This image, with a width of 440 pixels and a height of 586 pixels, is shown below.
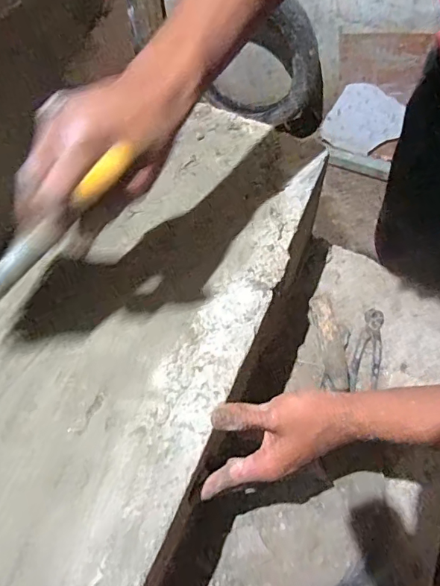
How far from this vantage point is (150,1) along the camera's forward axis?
138.1 centimetres

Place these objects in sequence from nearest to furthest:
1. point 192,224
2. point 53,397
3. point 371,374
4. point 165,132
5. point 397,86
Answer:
point 165,132
point 53,397
point 192,224
point 371,374
point 397,86

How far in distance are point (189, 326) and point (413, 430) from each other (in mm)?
232

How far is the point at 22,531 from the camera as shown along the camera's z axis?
0.407m

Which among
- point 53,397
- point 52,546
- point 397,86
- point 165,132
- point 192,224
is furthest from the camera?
point 397,86

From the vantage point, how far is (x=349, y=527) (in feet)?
1.952

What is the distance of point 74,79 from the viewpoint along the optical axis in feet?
1.637

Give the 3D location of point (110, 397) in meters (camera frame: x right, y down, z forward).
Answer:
(-0.099, 0.096, 0.453)

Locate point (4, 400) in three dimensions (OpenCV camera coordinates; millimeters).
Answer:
(-195, 97, 458)

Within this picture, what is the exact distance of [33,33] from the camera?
17.03 inches

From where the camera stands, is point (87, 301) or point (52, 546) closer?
point (52, 546)

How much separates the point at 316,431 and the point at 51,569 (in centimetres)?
23.7

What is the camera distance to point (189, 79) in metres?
0.352

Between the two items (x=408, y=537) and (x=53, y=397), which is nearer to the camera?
(x=53, y=397)

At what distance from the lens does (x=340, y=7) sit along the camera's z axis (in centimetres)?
119.8

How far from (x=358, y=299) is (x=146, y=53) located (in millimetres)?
521

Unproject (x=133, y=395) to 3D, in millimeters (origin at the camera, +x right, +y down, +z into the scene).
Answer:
(-78, 94, 452)

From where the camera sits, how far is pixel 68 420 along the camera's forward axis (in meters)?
0.447

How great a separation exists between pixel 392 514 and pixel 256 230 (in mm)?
407

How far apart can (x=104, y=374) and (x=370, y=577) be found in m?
0.410

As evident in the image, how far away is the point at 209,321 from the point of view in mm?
484

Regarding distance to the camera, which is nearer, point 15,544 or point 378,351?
point 15,544

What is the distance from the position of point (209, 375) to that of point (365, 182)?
1.204 meters
